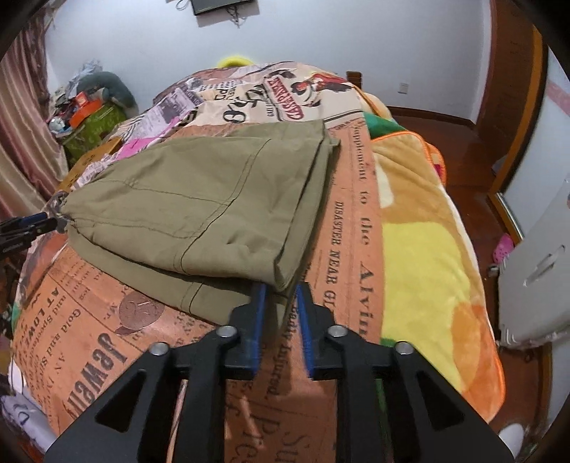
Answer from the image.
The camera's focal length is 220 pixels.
Q1. Estimate the camera's range to point x=156, y=140.
A. 39.7 cm
B. 12.2 cm
C. 26.8 cm
D. 18.1 cm
A1. A

Q2. Tell me: point x=242, y=394 or point x=103, y=227, which is nearer the camera?
A. point x=242, y=394
B. point x=103, y=227
A2. A

Q3. If you stretched a string from point x=162, y=130 straight to point x=242, y=394, how long would it be?
A. 141.9 cm
B. 71.1 cm
A3. B

Q4. Determine whether point x=148, y=398 or point x=203, y=313 is closer to the camera.
A. point x=148, y=398
B. point x=203, y=313
A4. A

Q5. Seen from the camera, which is farther off, point x=151, y=69 or point x=162, y=130?
A. point x=151, y=69
B. point x=162, y=130
A5. A

